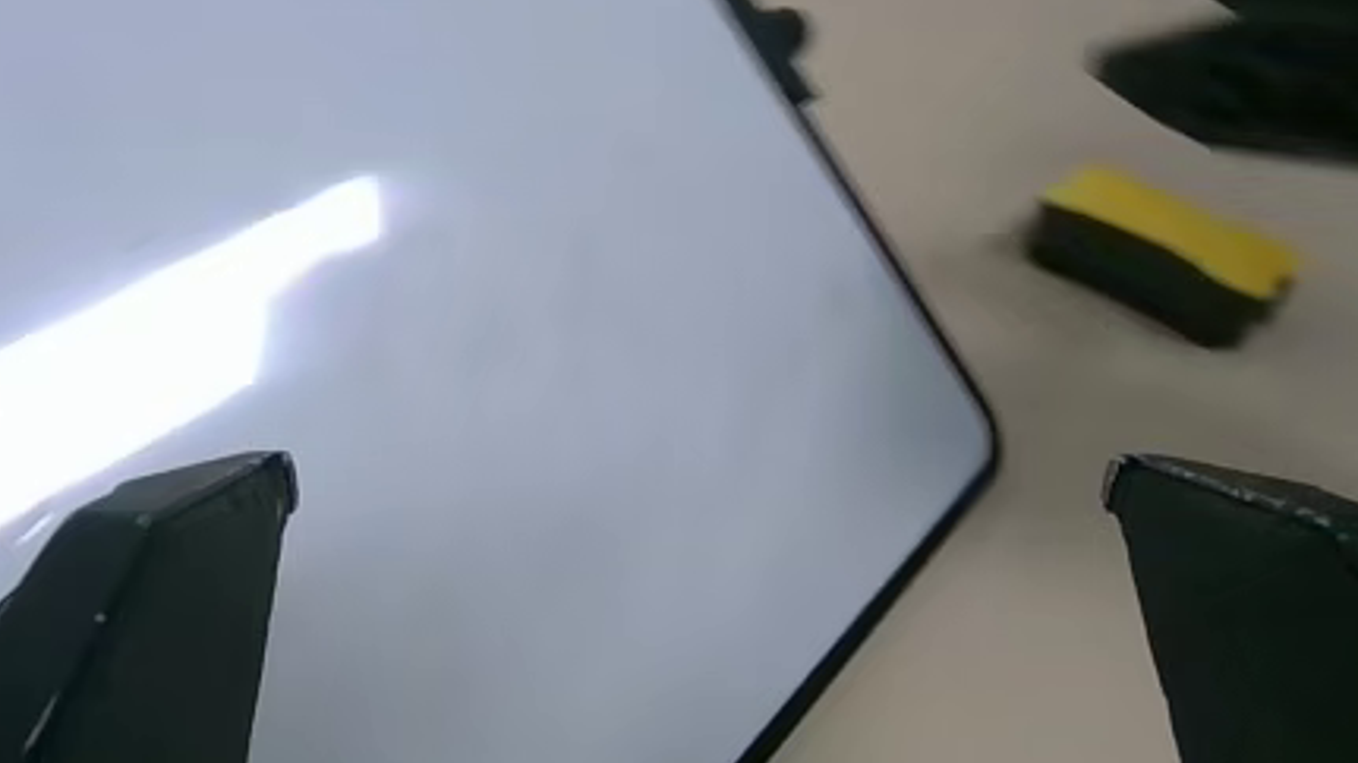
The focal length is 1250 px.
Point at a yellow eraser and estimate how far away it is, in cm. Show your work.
Position in the image: (1161, 253)
Edge pixels: (1040, 205), (1274, 309)
Size in pixels = √((1274 − 1040)² + (309 − 205)²) = 256 px
Real size ≈ 6.8 cm
Depth = focal length × real size ÷ size in pixels = 1250 × 6.8 ÷ 256 = 33.2 cm
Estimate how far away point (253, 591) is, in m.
0.10
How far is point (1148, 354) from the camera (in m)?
0.34
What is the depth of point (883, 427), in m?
0.27
